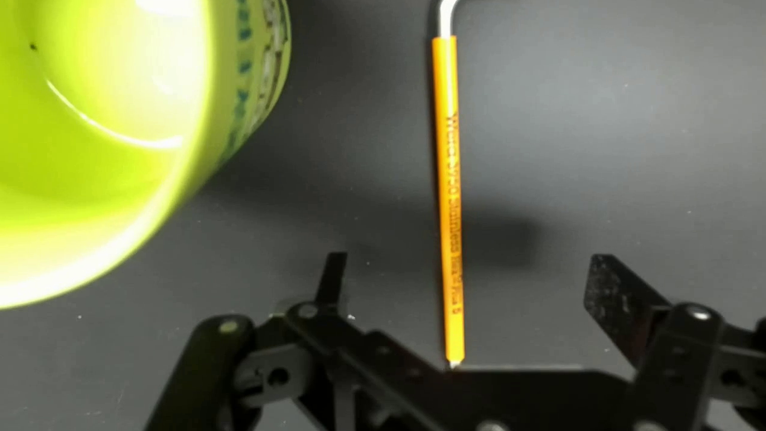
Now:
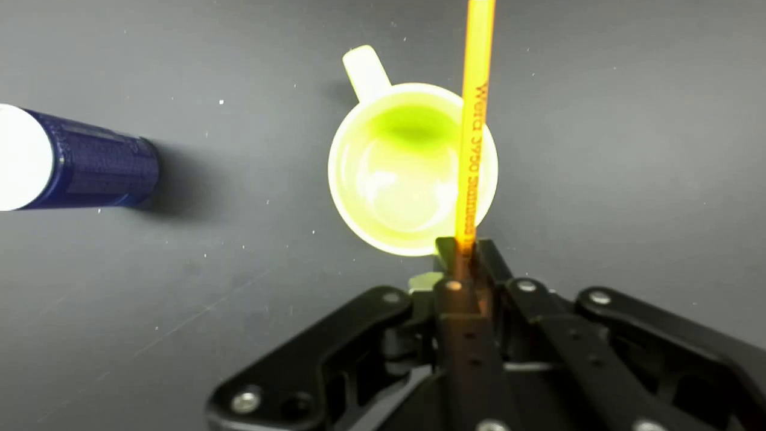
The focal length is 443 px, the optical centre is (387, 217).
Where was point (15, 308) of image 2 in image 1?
out of view
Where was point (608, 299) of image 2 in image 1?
on the gripper
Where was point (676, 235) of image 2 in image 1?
[623, 251]
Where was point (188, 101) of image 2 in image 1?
out of view
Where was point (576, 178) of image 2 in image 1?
[504, 117]
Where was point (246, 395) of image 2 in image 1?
on the gripper
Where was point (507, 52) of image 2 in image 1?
out of view
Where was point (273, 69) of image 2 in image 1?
out of view
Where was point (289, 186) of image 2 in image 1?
out of view
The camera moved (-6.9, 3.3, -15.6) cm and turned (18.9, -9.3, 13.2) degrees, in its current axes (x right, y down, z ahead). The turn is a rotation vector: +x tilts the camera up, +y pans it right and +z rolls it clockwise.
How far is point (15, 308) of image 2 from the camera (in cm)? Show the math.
In image 1: out of view, so can't triangulate
Depth ~ 32.9 cm
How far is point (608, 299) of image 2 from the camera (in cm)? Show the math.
In image 1: it moves with the camera, so can't triangulate
Depth ~ 11.9 cm
